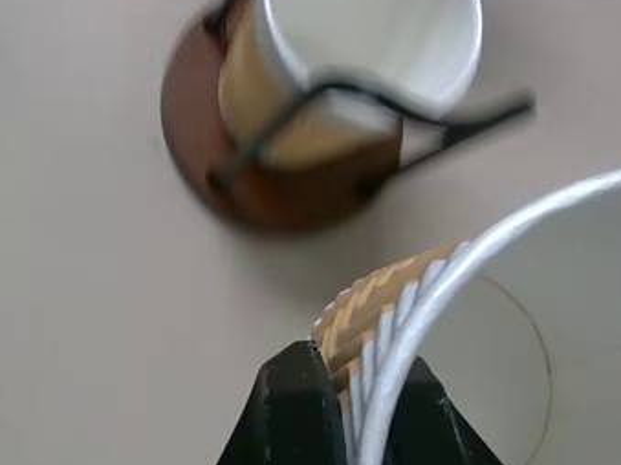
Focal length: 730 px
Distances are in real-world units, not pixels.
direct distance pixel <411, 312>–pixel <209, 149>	224 mm.
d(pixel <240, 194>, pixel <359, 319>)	209 mm.
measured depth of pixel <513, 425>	134 mm.
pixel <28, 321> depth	257 mm.
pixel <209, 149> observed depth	285 mm.
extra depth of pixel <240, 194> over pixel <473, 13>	57 mm.
